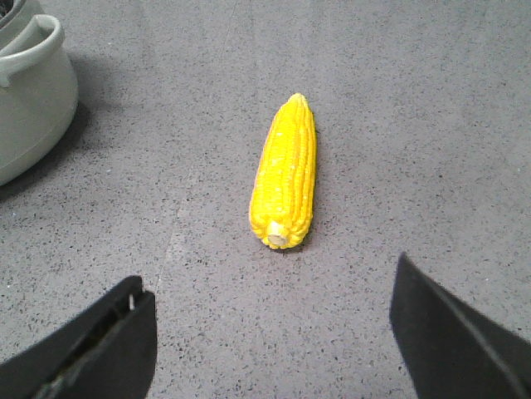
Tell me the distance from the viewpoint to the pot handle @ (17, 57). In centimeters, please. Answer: 30.9 cm
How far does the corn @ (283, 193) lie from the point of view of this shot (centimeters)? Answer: 31.4 cm
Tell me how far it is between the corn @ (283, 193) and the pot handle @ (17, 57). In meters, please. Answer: 0.224 m
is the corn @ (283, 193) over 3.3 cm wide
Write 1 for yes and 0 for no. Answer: 1
